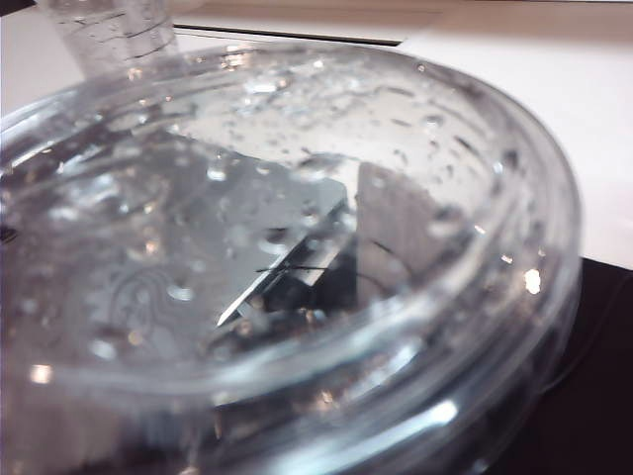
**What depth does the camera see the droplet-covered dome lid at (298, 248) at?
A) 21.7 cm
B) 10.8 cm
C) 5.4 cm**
A) 21.7 cm

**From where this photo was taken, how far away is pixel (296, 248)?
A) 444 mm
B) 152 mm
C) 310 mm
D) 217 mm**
D) 217 mm

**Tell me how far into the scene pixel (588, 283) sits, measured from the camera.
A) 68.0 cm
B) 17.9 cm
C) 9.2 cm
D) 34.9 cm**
B) 17.9 cm

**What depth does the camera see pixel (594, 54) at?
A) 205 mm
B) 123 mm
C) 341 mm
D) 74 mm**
C) 341 mm

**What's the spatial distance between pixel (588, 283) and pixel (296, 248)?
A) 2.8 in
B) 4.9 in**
B) 4.9 in

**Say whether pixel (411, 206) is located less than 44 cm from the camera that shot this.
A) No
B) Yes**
B) Yes

